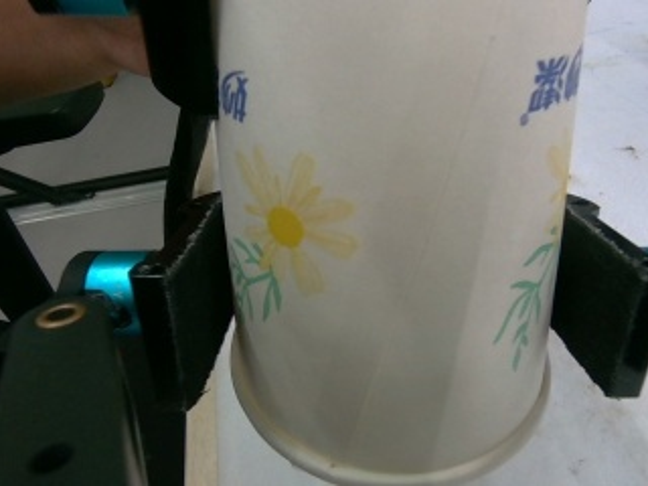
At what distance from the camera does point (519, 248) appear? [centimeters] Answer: roughly 7.4 cm
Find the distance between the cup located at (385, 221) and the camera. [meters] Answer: roughly 0.070 m
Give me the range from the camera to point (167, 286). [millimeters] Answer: roughly 78 mm
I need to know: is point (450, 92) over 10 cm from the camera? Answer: nope
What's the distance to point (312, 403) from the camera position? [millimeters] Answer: roughly 85 mm
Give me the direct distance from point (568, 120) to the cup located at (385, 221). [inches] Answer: roughly 1.4 in
